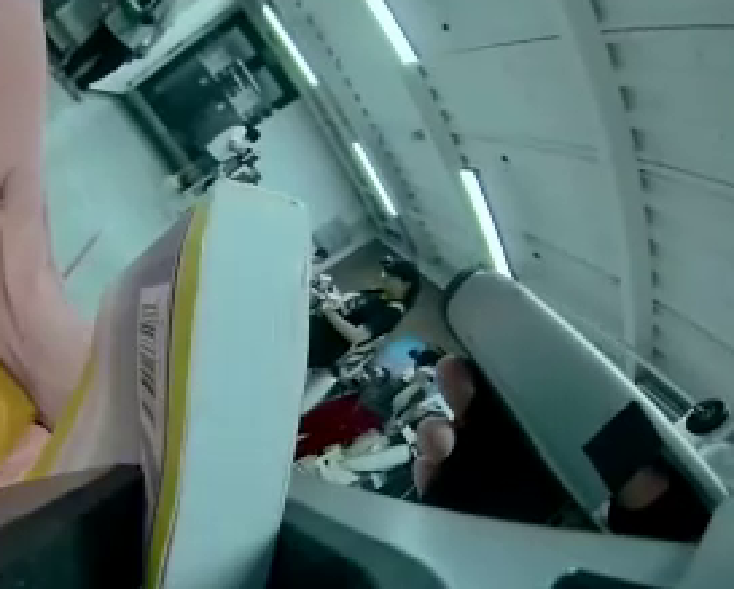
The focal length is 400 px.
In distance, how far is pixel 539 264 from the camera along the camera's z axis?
429.1cm

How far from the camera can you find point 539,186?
3.503 metres

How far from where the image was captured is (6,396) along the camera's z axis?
15.92 inches

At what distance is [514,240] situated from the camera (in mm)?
4437

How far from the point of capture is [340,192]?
6.103 metres

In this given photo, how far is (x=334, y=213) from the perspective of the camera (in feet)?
20.063

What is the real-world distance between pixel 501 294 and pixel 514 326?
0.036ft

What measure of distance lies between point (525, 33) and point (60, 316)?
2.960 metres

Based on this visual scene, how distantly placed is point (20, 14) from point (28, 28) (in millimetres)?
24

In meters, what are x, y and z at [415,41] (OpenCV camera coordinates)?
(0.579, -2.182, 3.458)

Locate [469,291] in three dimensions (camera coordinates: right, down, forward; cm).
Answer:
(3.4, -0.1, 14.7)

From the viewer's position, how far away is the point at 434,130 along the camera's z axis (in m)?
4.091

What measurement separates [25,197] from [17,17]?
0.882 ft

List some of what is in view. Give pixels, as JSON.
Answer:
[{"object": "book", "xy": [224, 375]}]

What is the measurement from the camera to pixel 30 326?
0.448 m
